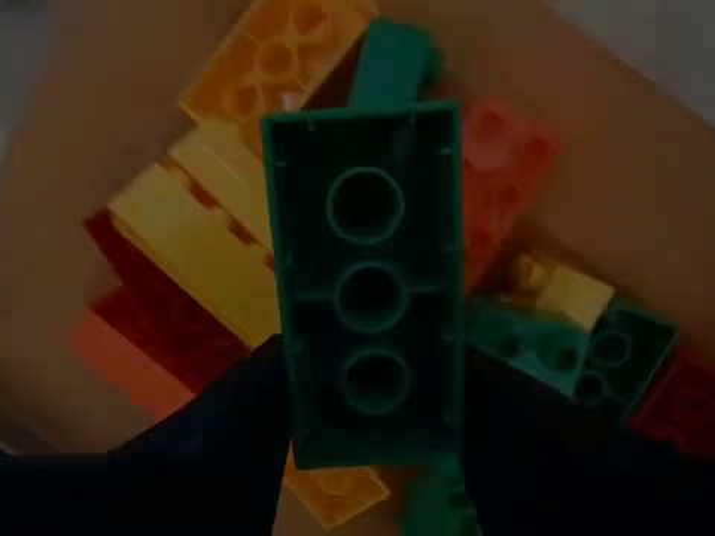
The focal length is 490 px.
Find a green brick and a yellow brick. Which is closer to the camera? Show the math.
Green brick: pixel (362, 166), depth ~ 8.2 cm
Yellow brick: pixel (178, 230), depth ~ 14.4 cm
Comparison: 8.2 < 14.4
Closer: green brick
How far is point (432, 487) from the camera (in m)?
0.177
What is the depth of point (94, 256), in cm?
20.4
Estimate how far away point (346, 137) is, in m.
0.082
